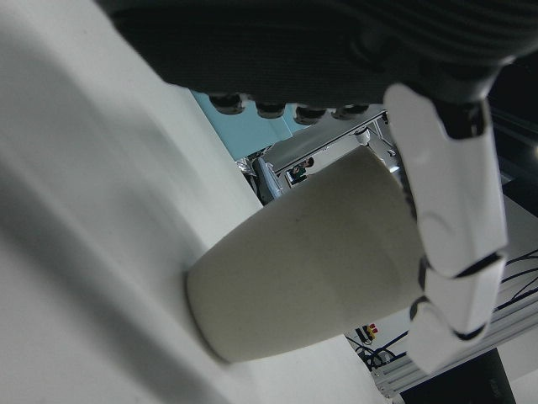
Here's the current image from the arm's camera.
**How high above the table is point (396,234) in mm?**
96 mm

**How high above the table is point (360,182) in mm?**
95 mm

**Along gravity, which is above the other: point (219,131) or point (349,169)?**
point (349,169)

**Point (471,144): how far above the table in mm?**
106 mm

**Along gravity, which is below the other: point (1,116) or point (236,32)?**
point (1,116)

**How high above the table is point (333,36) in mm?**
94 mm

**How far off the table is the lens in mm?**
77 mm

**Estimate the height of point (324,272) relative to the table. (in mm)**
65 mm

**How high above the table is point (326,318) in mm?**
56 mm

